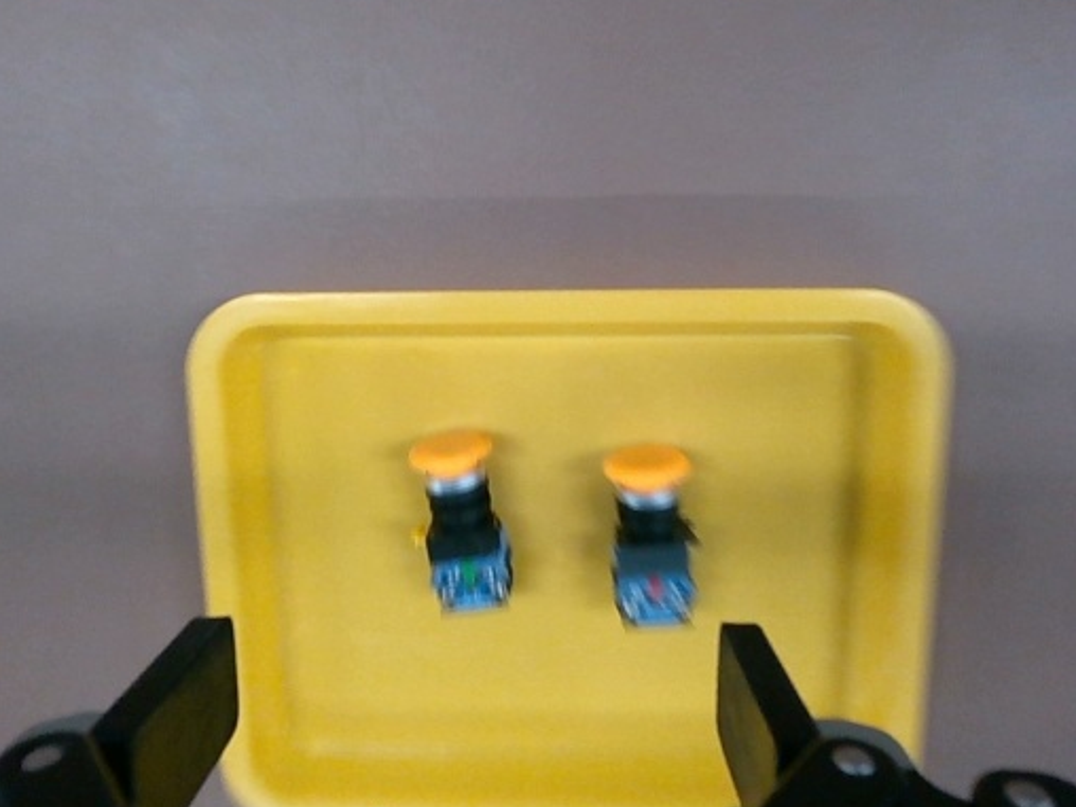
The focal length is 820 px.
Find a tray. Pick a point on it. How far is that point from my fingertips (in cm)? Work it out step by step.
Where the fingertips would meet: at (487, 642), depth ~ 16.4 cm
Tray: at (327, 725), depth ~ 41.5 cm
Forward = object depth - fingertip depth = 41.5 - 16.4 = 25.1 cm
Right of the fingertips ~ -9.8 cm
Down from the fingertips ~ 13.4 cm
Distance = sqrt(forward**2 + right**2 + down**2) = sqrt(25.1**2 + (-9.8)**2 + 13.4**2) = 30.1 cm
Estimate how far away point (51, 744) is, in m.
0.108
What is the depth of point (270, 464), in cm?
39.4
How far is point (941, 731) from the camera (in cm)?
40.2
